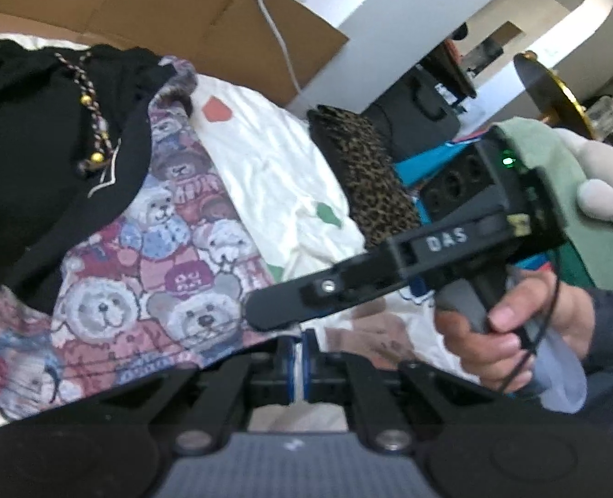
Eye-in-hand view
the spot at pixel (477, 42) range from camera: 270.3 centimeters
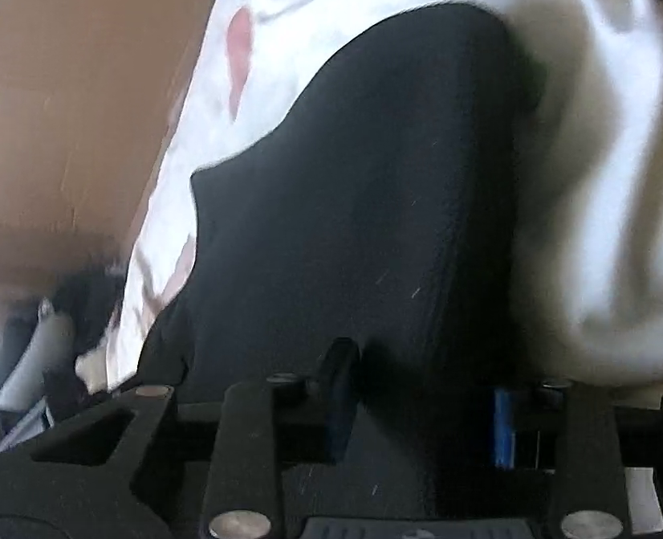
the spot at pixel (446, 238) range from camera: 10.5 centimeters
